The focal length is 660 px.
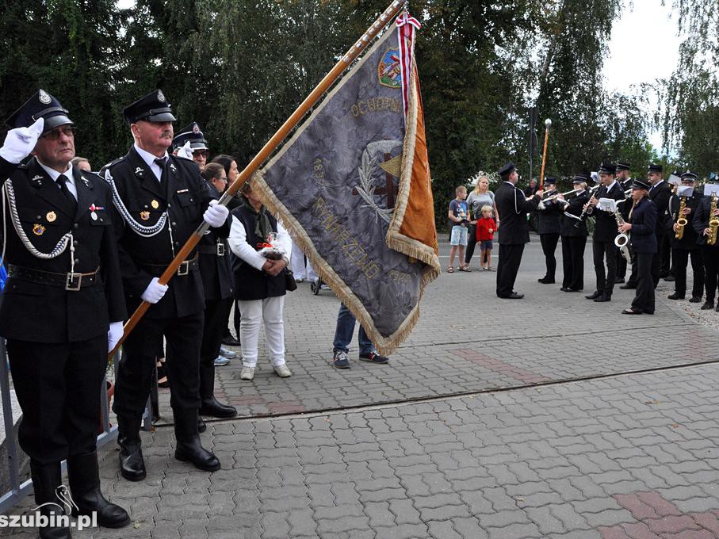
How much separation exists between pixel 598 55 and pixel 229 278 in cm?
3320

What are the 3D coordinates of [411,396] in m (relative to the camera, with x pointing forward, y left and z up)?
(5.86, -0.46, -1.13)

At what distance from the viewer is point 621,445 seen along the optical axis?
15.4ft

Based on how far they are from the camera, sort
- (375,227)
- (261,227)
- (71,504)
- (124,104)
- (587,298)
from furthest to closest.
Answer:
(124,104) → (587,298) → (261,227) → (375,227) → (71,504)

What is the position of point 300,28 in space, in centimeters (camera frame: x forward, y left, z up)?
(2763, 246, 1009)

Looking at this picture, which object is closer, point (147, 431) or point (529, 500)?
point (529, 500)

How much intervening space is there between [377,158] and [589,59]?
32535mm

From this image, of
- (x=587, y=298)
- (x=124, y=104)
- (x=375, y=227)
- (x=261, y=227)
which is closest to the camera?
(x=375, y=227)

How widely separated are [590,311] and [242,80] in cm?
2135

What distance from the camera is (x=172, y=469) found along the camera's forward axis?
433cm

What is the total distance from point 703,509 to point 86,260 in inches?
146

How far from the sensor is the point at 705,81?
3058 centimetres

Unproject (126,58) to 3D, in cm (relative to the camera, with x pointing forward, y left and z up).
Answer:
(2857, 1007, 913)

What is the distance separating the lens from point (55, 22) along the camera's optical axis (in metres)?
26.4

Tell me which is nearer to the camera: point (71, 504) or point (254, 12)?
point (71, 504)

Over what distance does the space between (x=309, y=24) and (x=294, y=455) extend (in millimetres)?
25558

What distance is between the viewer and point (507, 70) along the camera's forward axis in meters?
33.8

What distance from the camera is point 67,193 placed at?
3430 mm

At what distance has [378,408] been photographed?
5561 mm

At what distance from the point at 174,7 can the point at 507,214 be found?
71.6 ft

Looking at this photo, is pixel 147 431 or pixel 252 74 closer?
pixel 147 431

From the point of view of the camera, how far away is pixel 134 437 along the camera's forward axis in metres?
4.22

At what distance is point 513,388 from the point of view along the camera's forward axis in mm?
6076
